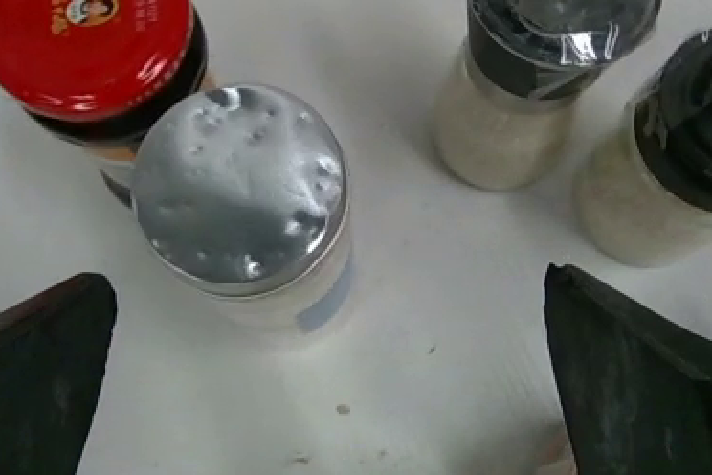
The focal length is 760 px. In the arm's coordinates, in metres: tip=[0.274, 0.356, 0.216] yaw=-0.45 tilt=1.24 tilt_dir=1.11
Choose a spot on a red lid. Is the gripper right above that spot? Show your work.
Red lid: at (89, 12)
Where the gripper would land: (338, 393)
Offset right in the image ≈ -0.073 m
Offset up in the image ≈ 0.096 m
Image right, in the arm's axes = (cos(yaw), sin(yaw)) = (cos(-0.45), sin(-0.45)) = (0.900, -0.435)
Image up, in the arm's axes = (-sin(yaw), cos(yaw)) = (0.435, 0.900)
Move = offset right · image right + offset up · image up = -0.073 · (0.900, -0.435) + 0.096 · (0.435, 0.900) = (-0.024, 0.118) m
Goal = tip + move = (0.274, 0.356) + (-0.024, 0.118) = (0.250, 0.474) m
Length of the move = √((-0.024)² + 0.118²) = 0.120 m
Lined up (within 0.02 m)? 0.120 ≥ 0.02, so no
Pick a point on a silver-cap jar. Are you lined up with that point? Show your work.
Silver-cap jar: at (242, 198)
Where the gripper would land: (338, 393)
Offset right in the image ≈ -0.023 m
Offset up in the image ≈ 0.032 m
Image right, in the arm's axes = (cos(yaw), sin(yaw)) = (cos(-0.45), sin(-0.45)) = (0.900, -0.435)
Image up, in the arm's axes = (-sin(yaw), cos(yaw)) = (0.435, 0.900)
Move = offset right · image right + offset up · image up = -0.023 · (0.900, -0.435) + 0.032 · (0.435, 0.900) = (-0.007, 0.039) m
Goal = tip + move = (0.274, 0.356) + (-0.007, 0.039) = (0.267, 0.395) m
Length of the move = √((-0.007)² + 0.039²) = 0.040 m
Lined up (within 0.02 m)? 0.040 ≥ 0.02, so no
